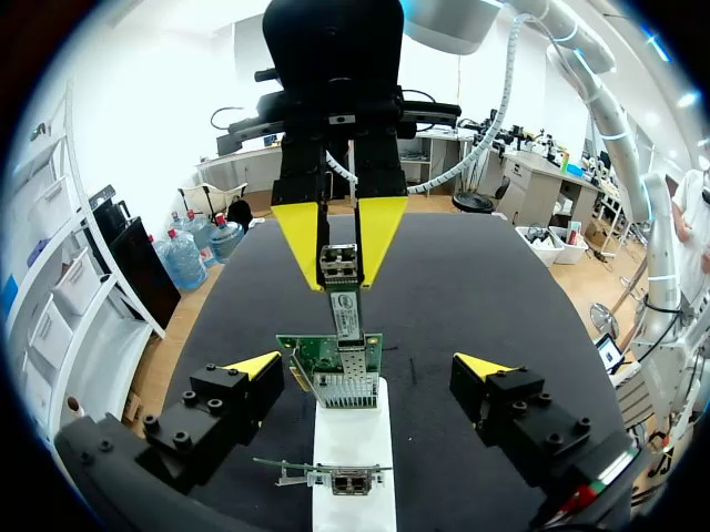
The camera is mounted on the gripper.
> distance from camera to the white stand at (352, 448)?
Approximately 18.6 cm.
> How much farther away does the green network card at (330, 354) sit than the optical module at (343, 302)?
Approximately 3.0 cm.
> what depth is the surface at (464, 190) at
Approximately 232.3 cm.
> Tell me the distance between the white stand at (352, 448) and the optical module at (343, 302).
Approximately 17.7 cm.
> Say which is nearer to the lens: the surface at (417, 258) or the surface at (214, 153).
The surface at (417, 258).
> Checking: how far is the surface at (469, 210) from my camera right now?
Approximately 144.0 cm.
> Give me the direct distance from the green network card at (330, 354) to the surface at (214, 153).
Approximately 301.7 cm.
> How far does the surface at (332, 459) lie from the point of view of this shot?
Approximately 17.5 cm.
